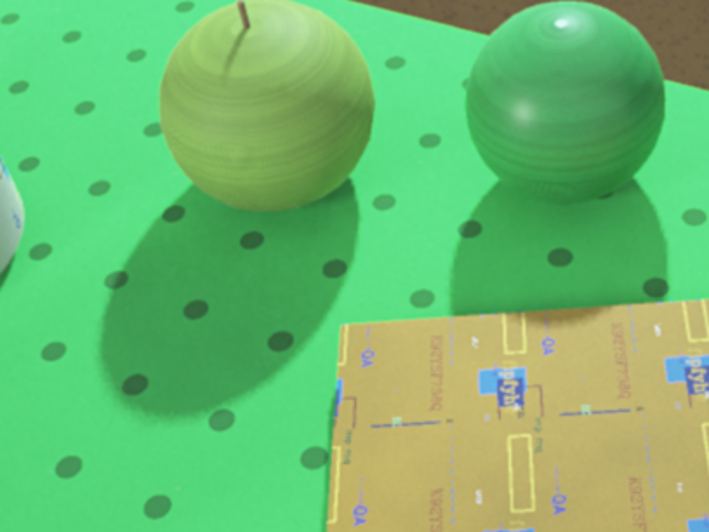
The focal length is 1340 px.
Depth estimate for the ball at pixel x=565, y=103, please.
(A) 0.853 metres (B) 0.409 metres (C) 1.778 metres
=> (B) 0.409 metres
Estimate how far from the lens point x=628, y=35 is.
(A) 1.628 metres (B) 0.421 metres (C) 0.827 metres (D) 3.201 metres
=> (B) 0.421 metres
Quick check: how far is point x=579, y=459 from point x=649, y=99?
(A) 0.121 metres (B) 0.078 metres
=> (A) 0.121 metres
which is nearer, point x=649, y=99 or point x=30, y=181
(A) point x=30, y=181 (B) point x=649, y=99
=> (B) point x=649, y=99
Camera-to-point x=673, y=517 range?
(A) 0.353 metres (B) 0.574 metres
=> (A) 0.353 metres
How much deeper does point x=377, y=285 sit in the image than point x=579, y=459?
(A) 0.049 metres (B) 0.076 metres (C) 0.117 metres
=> (B) 0.076 metres
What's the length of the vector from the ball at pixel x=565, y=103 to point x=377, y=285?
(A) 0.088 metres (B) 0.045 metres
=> (A) 0.088 metres
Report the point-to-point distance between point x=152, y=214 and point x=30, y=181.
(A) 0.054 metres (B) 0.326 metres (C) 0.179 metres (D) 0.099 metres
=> (A) 0.054 metres
